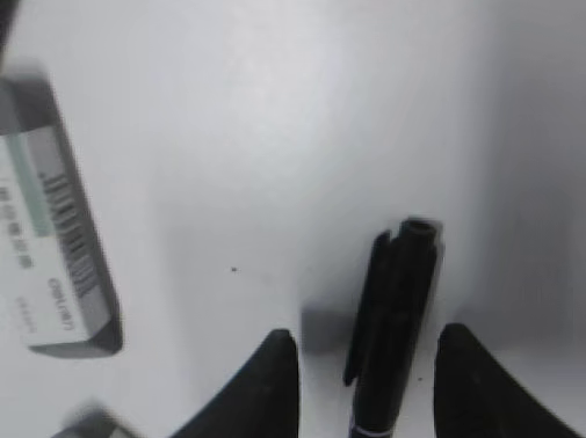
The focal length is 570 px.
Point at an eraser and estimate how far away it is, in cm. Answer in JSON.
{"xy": [52, 218], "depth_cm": 10.5}
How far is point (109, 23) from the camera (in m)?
0.101
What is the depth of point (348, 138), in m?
0.107
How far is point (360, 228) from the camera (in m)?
0.114
